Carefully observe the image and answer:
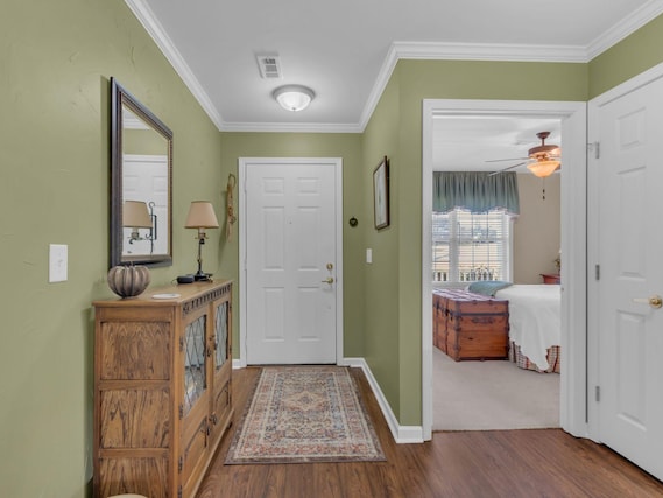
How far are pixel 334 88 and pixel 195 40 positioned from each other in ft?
3.60

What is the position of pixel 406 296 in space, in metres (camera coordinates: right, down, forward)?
(0.46, 0.29, 2.42)

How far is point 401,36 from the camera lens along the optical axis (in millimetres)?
2318

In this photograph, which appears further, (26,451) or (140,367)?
(140,367)

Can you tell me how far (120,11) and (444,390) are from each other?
131 inches

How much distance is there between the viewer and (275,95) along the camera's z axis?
3.11 m

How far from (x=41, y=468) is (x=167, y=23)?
2.15 meters

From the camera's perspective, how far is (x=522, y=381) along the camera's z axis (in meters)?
3.49

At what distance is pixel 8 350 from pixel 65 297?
0.28m

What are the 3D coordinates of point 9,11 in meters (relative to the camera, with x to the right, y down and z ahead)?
(-0.93, -0.69, 1.11)

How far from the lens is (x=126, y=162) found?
70.6 inches

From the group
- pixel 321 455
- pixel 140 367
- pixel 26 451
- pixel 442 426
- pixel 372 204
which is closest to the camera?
pixel 26 451

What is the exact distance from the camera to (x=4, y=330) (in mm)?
1106

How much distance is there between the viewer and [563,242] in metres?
2.56

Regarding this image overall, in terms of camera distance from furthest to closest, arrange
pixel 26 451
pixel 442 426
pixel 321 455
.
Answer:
pixel 442 426 > pixel 321 455 > pixel 26 451

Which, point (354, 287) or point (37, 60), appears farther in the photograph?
point (354, 287)

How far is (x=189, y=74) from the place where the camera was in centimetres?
272

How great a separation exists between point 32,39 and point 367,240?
2.90 m

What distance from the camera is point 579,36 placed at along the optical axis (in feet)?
7.65

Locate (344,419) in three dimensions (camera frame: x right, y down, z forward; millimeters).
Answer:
(87, 1159, 2685)

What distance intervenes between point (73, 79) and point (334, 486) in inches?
83.1

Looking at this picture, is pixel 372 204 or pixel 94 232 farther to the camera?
pixel 372 204

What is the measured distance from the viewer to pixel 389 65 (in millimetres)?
2591
